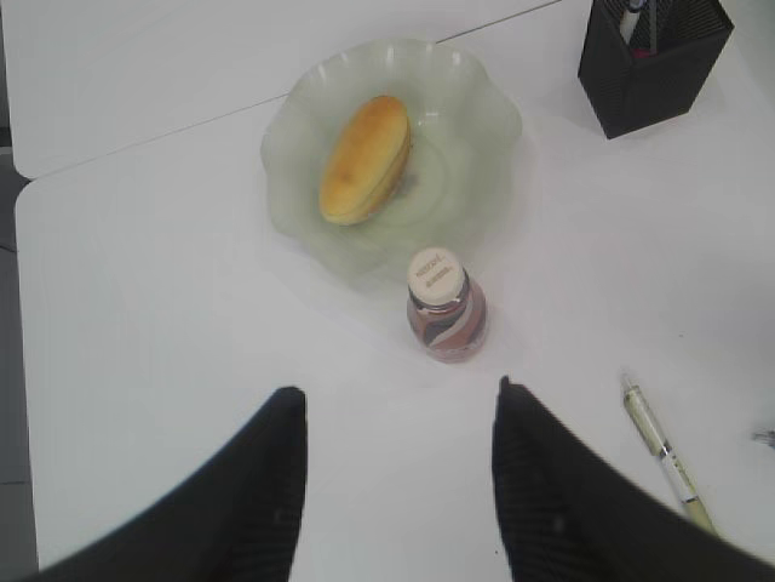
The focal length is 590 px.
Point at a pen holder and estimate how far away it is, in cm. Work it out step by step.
Position in the image: (648, 73)
Endpoints: (578, 69), (711, 69)
Apparent size = 711 - 578 = 133 px
Actual size: about 10.7 cm
Distance from the camera = focal length * actual size / apparent size = 590 * 10.7 / 133 = 47.5 cm
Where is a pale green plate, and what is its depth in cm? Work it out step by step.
Position in the image: (484, 123)
Endpoints: (313, 255), (467, 54)
Apparent size = sqrt((467 - 313)^2 + (255 - 54)^2) = 253 px
Actual size: about 21.5 cm
Distance from the camera = focal length * actual size / apparent size = 590 * 21.5 / 253 = 50.1 cm
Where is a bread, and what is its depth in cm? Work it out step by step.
Position in the image: (363, 159)
Endpoints: (339, 225), (396, 98)
Apparent size = sqrt((396 - 339)^2 + (225 - 98)^2) = 139 px
Actual size: about 11.8 cm
Distance from the camera = focal length * actual size / apparent size = 590 * 11.8 / 139 = 50.1 cm
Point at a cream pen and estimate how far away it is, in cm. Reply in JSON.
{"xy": [660, 451], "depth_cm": 43.5}
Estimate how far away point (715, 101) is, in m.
0.512
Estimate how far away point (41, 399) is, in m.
0.541
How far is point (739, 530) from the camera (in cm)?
41.9
